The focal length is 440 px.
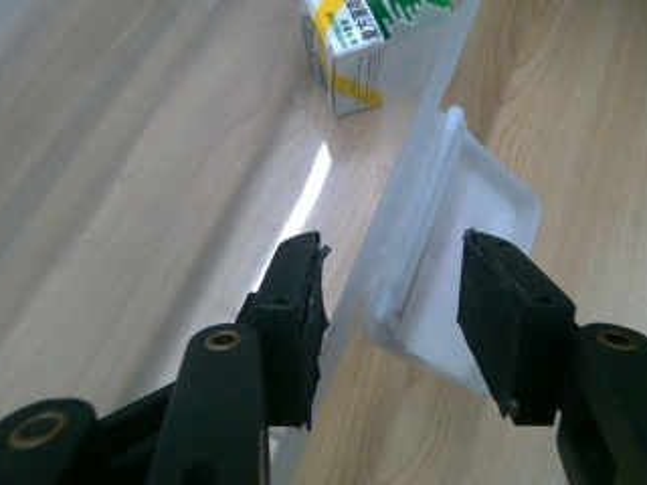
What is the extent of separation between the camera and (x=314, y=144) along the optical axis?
0.750ft

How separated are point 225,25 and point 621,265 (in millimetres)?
249

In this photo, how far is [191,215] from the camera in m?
0.218

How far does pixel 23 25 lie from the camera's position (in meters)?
0.261

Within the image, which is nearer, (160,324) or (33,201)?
(160,324)

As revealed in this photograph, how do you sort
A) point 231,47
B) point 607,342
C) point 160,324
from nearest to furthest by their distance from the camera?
point 607,342 < point 160,324 < point 231,47

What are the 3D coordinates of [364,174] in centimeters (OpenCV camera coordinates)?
(2.1, -3.4, 22.2)

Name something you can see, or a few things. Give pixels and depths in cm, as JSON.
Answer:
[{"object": "carton", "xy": [352, 51], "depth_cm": 18.9}]

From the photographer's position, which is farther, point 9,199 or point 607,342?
point 9,199

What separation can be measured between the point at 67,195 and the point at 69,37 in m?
0.101

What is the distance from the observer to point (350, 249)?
209 millimetres

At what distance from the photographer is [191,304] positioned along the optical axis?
0.203 m

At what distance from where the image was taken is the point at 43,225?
0.219 m

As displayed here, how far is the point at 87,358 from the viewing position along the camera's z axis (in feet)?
0.646

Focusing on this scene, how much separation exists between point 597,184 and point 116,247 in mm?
241

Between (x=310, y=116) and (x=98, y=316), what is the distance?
142 millimetres

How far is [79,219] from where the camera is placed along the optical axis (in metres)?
0.219

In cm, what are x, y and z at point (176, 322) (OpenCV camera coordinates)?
(-6.6, 3.6, 20.1)
